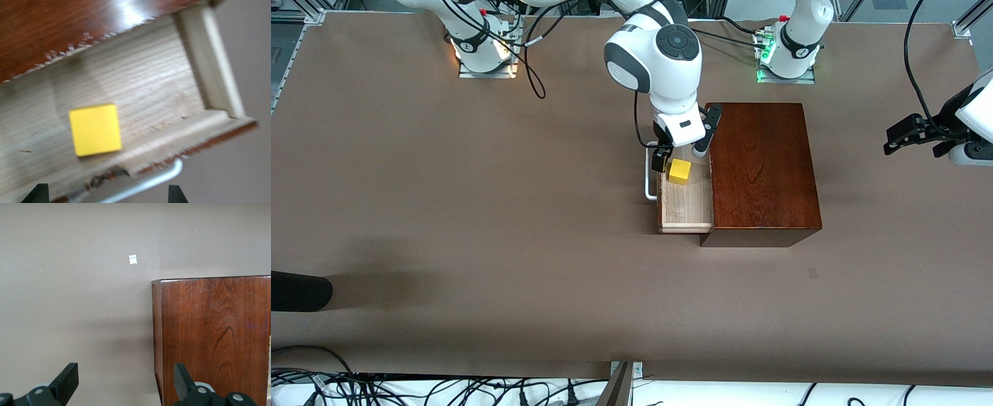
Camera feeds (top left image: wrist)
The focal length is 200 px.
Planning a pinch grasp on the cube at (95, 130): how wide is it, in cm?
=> Approximately 5.1 centimeters.
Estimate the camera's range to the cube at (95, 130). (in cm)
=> Approximately 21.8 centimeters.
